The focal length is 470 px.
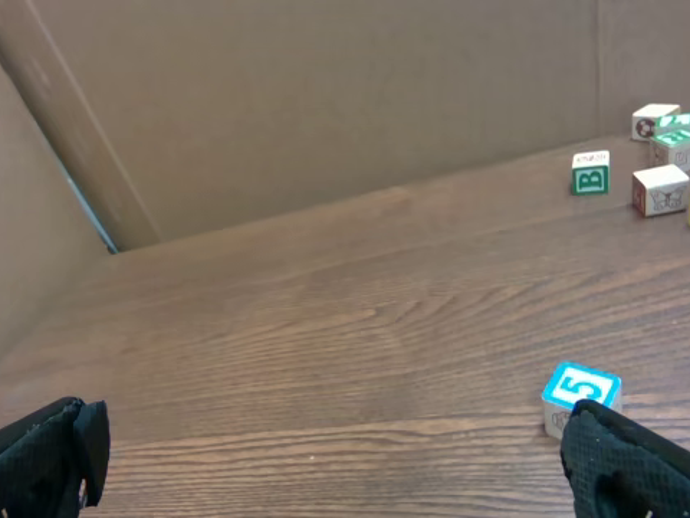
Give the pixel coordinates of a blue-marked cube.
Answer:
[581, 392]

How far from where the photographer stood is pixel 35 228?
659mm

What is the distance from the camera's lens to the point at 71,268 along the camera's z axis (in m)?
0.714

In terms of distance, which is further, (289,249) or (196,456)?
(289,249)

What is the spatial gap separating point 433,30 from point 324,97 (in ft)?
0.491

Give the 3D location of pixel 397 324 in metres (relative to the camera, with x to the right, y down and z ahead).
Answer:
(0.042, 0.053, 0.382)

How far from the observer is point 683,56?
1.678ft

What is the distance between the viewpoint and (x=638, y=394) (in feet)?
0.886

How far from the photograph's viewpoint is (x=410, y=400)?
31.2 centimetres

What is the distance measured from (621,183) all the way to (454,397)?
29.9cm

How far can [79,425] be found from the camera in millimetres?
84

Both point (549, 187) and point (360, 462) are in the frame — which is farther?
point (549, 187)

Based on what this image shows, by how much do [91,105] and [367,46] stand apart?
42.0 cm

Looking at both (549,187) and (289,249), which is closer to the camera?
(549,187)

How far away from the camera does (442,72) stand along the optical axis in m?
0.554

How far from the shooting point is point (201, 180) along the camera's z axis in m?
0.700

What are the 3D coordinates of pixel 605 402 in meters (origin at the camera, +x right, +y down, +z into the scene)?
(0.129, 0.071, 0.237)

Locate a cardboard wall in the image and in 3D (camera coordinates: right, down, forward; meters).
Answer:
(288,101), at (-0.075, -0.205, 0.606)

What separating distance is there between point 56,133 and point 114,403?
0.520 metres
